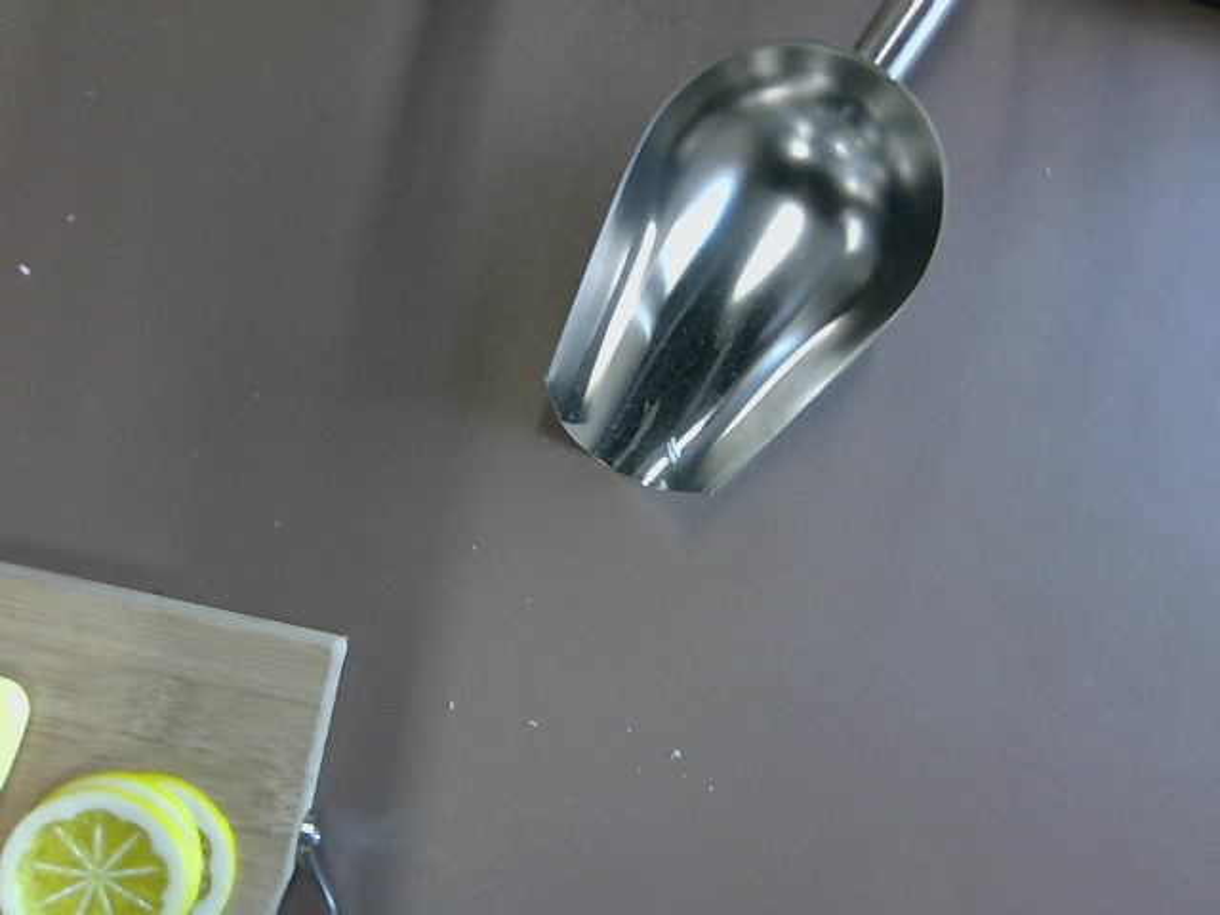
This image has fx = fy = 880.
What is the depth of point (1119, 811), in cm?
33.1
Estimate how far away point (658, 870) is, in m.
0.320
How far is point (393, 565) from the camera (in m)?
0.310
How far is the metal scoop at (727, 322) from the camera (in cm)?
27.6
